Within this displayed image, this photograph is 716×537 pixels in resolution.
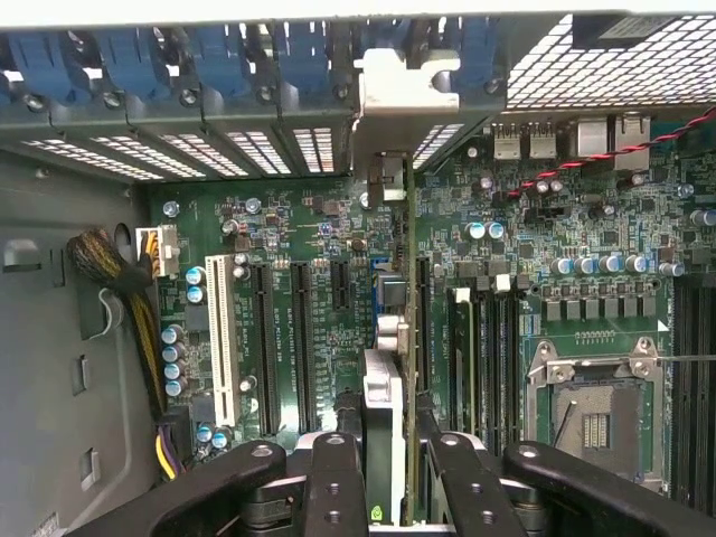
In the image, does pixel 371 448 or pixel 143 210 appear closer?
pixel 371 448

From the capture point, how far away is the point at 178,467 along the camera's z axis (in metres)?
0.20

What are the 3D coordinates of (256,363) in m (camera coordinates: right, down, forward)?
(-0.052, 0.046, 0.230)

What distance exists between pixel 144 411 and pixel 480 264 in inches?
7.43

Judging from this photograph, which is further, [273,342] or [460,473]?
[273,342]

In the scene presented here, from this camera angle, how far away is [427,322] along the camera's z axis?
22.9cm

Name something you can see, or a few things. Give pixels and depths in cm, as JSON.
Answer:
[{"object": "square metal CPU socket", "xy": [593, 414], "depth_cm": 23.9}, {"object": "gpu", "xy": [384, 393], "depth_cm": 13.1}, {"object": "green motherboard", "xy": [336, 224], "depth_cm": 22.8}]

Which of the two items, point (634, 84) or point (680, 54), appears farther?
point (634, 84)

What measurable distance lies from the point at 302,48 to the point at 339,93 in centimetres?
1.7

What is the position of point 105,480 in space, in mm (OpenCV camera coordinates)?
(-107, 88, 185)

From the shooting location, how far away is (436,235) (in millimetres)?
230

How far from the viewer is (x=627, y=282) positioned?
0.772ft

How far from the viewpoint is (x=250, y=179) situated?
0.23 meters

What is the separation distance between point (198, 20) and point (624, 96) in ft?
0.57

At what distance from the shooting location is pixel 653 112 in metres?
0.20

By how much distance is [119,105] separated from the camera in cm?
11.6

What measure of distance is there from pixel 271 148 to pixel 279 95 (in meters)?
0.04

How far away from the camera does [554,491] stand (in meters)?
0.09
